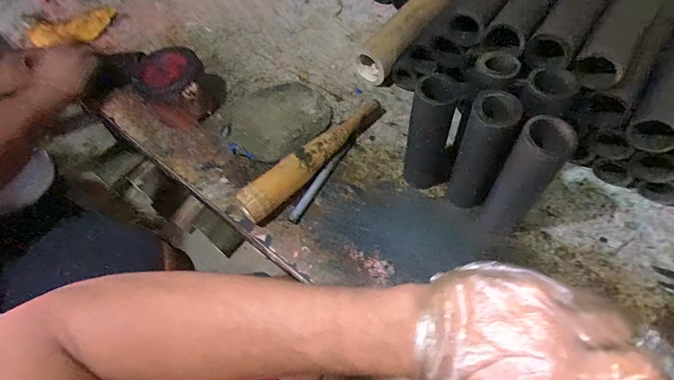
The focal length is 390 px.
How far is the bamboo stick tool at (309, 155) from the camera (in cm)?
59.4
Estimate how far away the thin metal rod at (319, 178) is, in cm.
58.7
